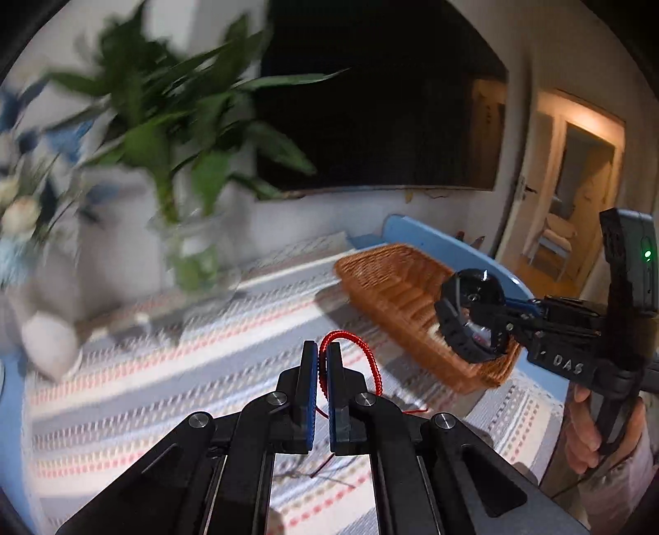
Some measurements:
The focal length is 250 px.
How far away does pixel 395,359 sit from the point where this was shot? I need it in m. The camera is 0.319 m from pixel 395,359.
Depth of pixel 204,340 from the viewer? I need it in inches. Its depth is about 12.5 in.
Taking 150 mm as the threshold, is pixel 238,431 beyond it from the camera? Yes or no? No.
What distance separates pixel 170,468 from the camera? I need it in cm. 4.4 cm from the camera.
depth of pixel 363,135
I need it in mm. It's about 358 mm away.
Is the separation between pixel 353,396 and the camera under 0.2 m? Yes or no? Yes.
